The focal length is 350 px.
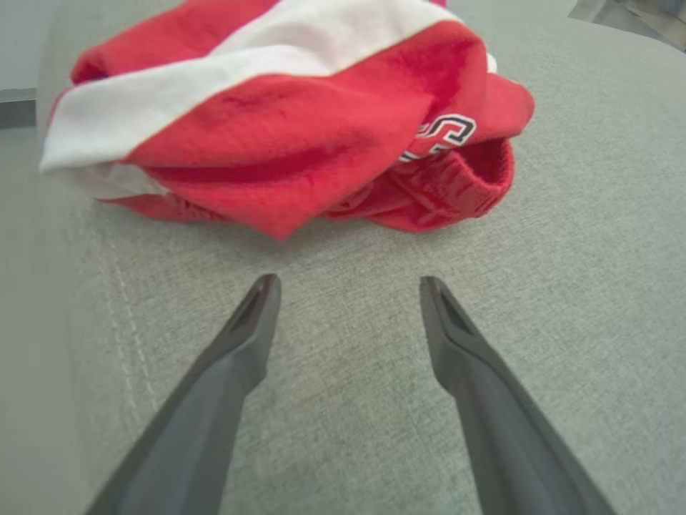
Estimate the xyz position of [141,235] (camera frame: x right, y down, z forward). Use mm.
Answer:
(-89, -10, 153)

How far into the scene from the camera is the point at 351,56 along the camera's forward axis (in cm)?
11.1

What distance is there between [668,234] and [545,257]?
0.09 m

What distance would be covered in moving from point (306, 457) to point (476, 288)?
3.66 inches

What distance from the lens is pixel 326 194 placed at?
0.11 m

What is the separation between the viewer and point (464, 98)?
0.380 feet

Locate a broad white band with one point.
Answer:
(251, 56)

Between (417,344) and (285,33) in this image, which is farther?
(417,344)

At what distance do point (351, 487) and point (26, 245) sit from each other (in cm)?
56.6

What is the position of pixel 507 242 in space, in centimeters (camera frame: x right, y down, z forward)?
(7.8, -0.7, 16.7)

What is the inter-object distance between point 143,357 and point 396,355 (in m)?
0.10

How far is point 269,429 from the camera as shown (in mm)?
116

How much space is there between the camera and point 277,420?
11.7 centimetres

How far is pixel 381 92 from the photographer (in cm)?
11.3

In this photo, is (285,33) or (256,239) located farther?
(256,239)

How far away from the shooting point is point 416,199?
14.2cm

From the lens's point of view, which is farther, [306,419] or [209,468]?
[306,419]

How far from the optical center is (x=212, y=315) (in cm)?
13.3
